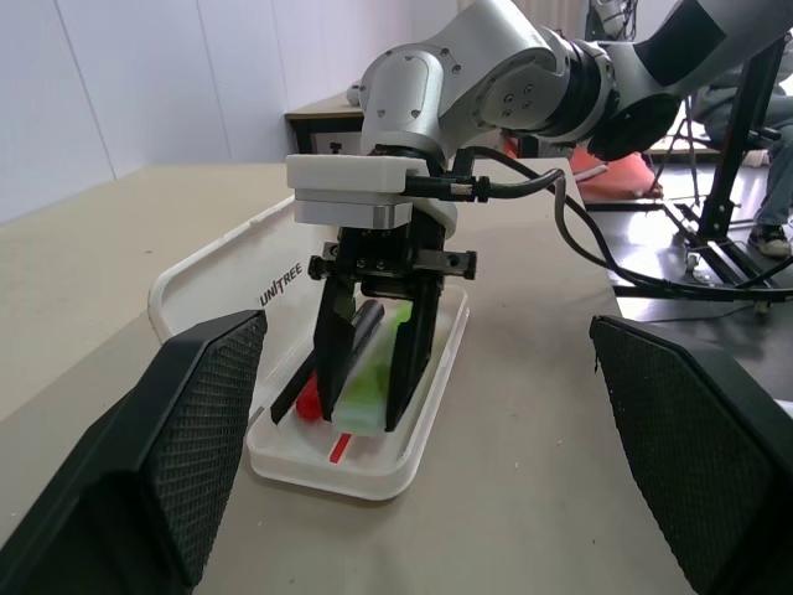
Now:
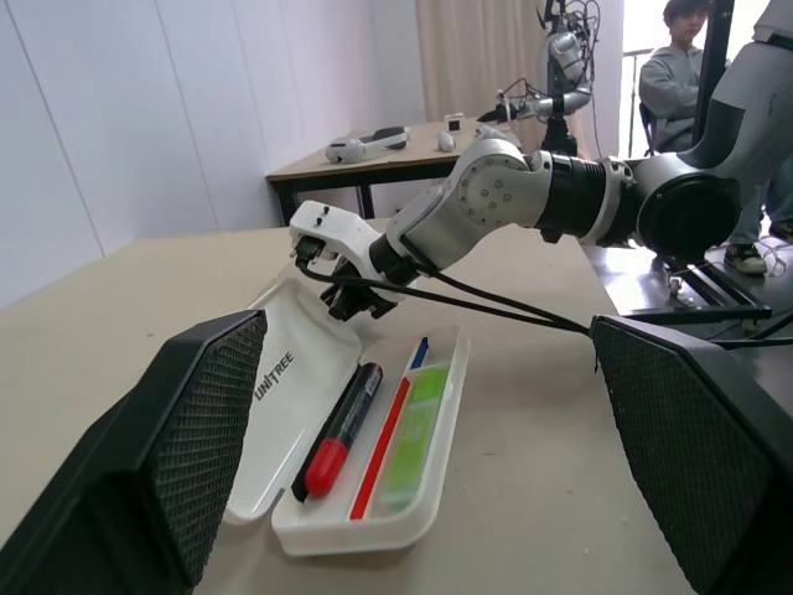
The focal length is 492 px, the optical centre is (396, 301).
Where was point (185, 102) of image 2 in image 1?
[204, 27]
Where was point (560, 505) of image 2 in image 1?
[533, 456]
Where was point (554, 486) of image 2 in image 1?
[530, 438]
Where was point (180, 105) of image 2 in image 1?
[199, 30]
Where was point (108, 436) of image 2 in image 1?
on the gripper
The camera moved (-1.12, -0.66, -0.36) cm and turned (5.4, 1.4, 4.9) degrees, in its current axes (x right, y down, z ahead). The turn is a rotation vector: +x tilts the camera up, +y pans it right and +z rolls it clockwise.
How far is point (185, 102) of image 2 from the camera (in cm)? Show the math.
Match in image 1: (204, 27)
Lens distortion: small
With the camera's turn undone = (204, 27) rotated by (-5.4, -1.4, -4.9) degrees = (179, 99)
Shift in x = 179 - 185 = -6 px, too small to triangulate
Depth ≈ 98.2 cm
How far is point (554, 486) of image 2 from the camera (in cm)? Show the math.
Match in image 1: (530, 438)
Lens distortion: small
With the camera's turn undone = (530, 438) rotated by (-5.4, -1.4, -4.9) degrees = (534, 476)
Shift in x = 534 - 554 = -20 px
Pixels from centre = 534 - 396 = 138 px
Depth = (focal length × move right - pixels from centre × move ahead) / shift = (492 × (-1.12) - 138 × (-0.36)) / (-20) = (-551.04 - (-49.68)) / (-20) = -501.36 / (-20) = 25.1 cm
